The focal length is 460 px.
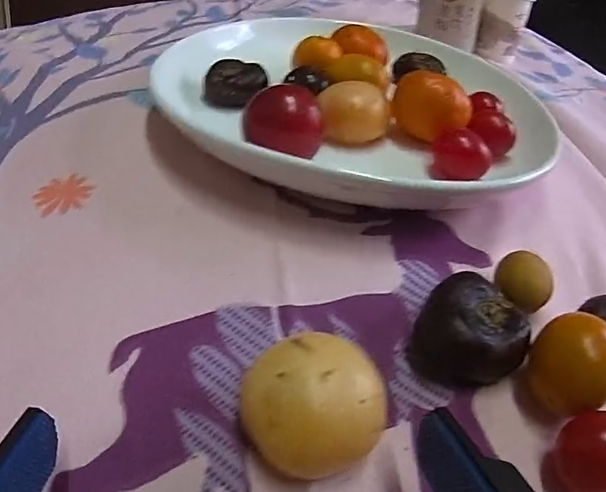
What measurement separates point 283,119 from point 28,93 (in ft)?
0.758

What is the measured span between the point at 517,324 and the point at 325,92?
15.8 centimetres

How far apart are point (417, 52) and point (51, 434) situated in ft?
1.136

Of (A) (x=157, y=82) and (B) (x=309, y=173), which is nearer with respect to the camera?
(B) (x=309, y=173)

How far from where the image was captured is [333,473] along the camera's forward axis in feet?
0.385

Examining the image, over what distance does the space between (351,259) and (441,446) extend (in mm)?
105

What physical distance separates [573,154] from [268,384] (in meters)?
0.307

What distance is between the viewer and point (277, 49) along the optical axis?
34.1cm

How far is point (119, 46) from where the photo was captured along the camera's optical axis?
37.8cm

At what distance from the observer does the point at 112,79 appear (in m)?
0.317

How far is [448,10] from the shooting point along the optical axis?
401 millimetres

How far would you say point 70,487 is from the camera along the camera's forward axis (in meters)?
0.111

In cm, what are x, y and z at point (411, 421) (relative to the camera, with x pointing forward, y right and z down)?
(14.2, 3.7, 5.6)

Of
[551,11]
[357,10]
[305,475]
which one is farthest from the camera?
[551,11]

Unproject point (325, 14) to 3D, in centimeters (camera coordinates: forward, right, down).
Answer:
(48.6, 3.3, -26.5)

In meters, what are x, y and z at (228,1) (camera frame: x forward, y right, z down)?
(0.500, -0.079, -0.297)

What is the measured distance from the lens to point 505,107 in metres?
0.299

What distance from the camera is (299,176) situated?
0.189m

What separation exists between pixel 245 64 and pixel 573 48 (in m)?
1.443

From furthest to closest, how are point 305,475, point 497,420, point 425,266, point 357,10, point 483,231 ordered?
point 357,10, point 483,231, point 425,266, point 497,420, point 305,475

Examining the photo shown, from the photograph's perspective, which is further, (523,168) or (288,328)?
(523,168)

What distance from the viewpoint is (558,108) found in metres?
0.361

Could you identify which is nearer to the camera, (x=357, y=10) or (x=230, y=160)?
(x=230, y=160)
